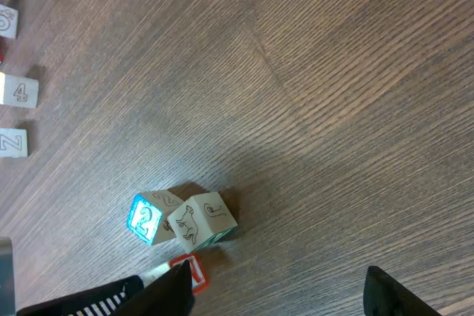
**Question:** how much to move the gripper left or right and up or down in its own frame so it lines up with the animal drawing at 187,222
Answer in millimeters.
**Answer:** You'd move 60 millimeters to the left and 46 millimeters down.

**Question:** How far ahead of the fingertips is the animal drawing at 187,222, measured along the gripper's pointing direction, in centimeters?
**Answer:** Approximately 9.8 centimeters.

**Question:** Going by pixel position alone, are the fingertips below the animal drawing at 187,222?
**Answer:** Yes.

